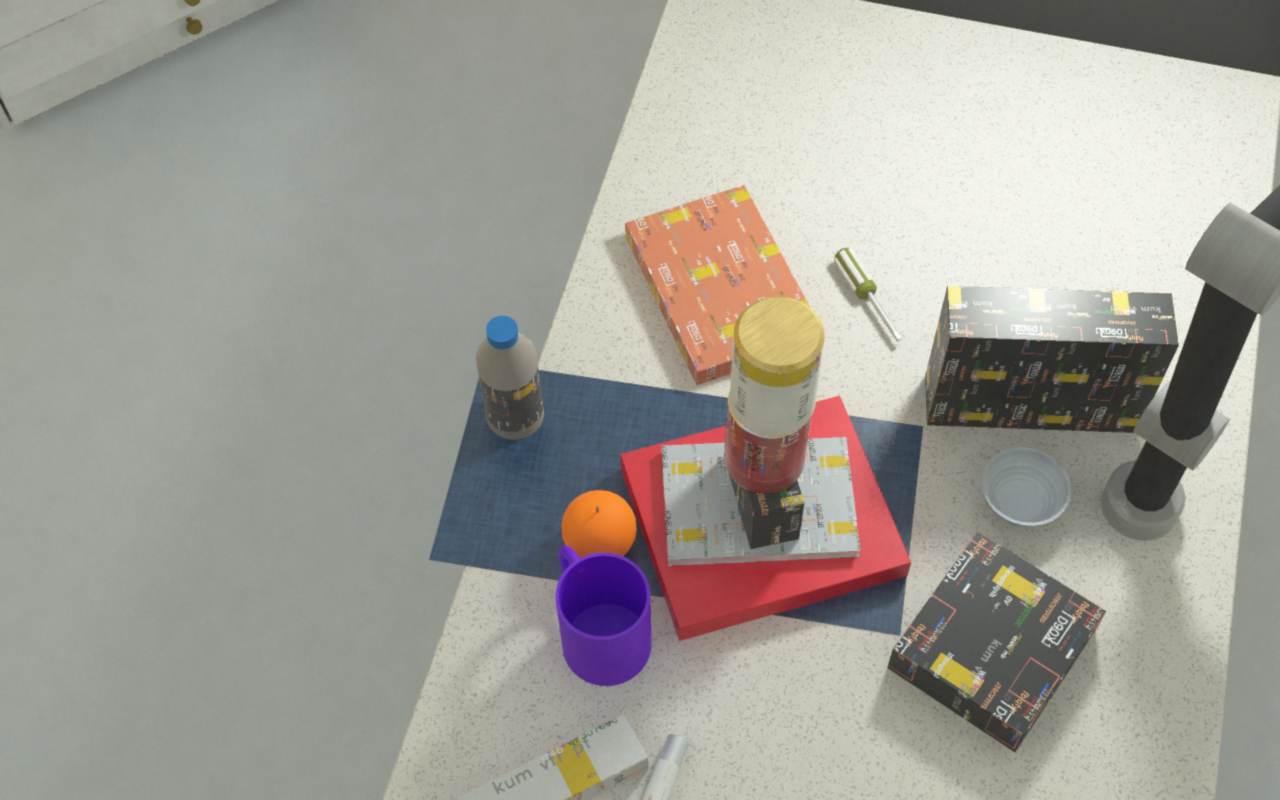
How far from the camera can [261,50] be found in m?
2.880

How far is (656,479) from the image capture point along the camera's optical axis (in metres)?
1.633

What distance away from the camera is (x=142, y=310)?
260.1 cm

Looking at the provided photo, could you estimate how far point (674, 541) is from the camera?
158.3cm

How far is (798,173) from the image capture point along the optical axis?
6.126 ft

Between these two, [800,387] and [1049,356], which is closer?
[800,387]

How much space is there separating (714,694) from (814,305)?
17.81 inches

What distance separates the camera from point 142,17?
8.865 ft

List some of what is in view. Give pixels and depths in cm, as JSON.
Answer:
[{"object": "box", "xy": [709, 272], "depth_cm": 176.5}]

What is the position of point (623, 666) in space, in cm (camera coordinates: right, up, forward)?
(-1.5, -24.4, 152.3)

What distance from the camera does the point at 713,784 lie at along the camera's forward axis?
1505 millimetres

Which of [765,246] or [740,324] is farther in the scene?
[765,246]

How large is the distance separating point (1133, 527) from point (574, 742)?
1.889 feet

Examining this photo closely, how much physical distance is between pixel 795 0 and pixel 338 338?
94.4 cm

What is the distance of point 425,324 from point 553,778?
4.001ft

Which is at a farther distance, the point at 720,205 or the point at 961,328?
the point at 720,205

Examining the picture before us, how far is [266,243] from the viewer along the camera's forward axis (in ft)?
8.742

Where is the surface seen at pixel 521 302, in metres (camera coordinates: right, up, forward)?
(-0.185, 0.152, 2.597)
